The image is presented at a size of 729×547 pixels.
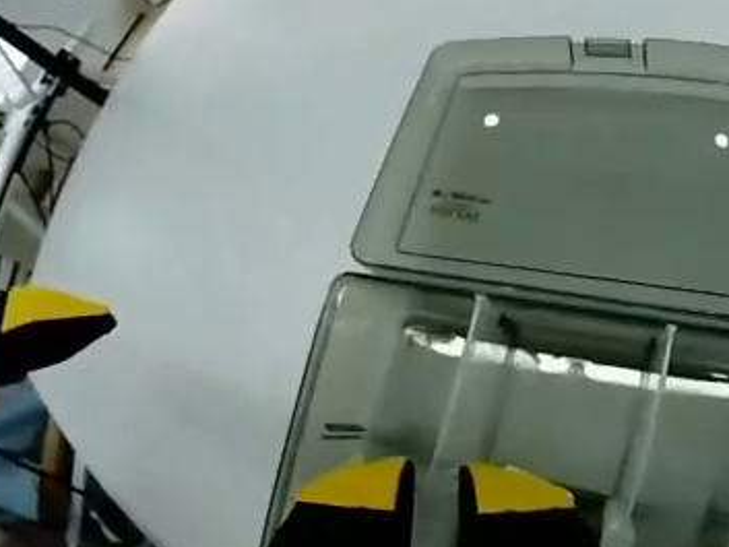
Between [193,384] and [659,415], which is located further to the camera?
[193,384]

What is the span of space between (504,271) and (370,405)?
7.7cm

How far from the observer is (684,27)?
152 mm

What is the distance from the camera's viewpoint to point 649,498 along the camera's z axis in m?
0.109

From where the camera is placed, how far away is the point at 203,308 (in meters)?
0.258

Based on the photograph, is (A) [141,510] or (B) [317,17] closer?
(A) [141,510]

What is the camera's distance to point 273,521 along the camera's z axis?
5.28 inches

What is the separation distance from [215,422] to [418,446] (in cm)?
12.3

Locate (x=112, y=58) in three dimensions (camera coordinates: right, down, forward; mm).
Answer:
(-2752, -2191, 3652)

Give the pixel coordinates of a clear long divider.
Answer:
[459,384]

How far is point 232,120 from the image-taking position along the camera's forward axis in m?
0.316

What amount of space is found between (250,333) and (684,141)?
0.722ft

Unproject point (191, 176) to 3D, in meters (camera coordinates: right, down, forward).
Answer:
(-0.139, -0.075, 0.320)

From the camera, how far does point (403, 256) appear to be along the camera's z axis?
156 millimetres

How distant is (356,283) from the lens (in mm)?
149

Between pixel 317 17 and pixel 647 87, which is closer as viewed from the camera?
pixel 647 87

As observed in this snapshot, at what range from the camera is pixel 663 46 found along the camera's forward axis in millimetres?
126

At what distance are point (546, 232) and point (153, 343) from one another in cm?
26.0
